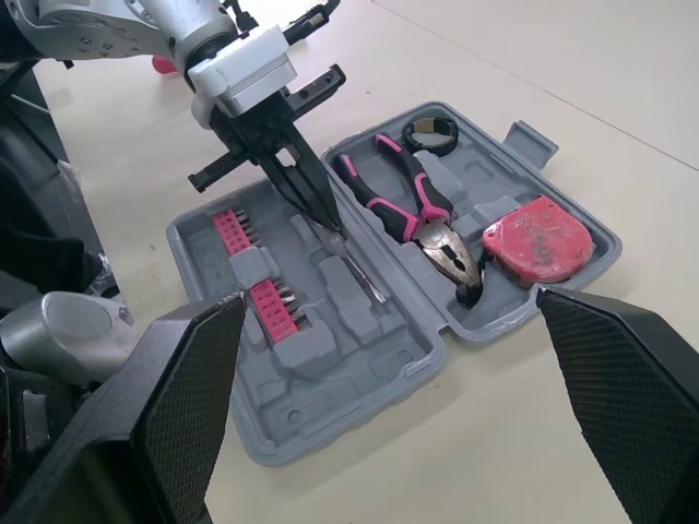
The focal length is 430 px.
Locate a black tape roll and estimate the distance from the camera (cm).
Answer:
[428, 133], 36.5 cm

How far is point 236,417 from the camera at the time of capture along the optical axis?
0.232m

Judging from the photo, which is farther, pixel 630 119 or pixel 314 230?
pixel 630 119

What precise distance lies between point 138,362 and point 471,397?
7.94 inches

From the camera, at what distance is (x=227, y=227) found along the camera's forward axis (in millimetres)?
317

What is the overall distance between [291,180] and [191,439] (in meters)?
0.230

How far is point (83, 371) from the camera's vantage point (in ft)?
1.230

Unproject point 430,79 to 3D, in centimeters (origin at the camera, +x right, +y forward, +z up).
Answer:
(7.6, 42.9, 18.4)

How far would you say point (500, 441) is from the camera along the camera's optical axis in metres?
0.219

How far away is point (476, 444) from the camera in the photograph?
219 millimetres

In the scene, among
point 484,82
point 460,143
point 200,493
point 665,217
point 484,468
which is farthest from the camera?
point 484,82

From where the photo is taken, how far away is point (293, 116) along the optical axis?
0.902 feet

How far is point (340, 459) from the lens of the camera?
0.734 feet

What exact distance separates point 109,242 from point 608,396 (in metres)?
0.367

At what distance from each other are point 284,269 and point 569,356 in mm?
224

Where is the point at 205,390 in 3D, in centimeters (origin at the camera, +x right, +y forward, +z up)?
(-2.6, 7.7, -2.3)

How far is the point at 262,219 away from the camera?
326mm

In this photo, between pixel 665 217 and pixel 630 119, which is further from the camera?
pixel 630 119
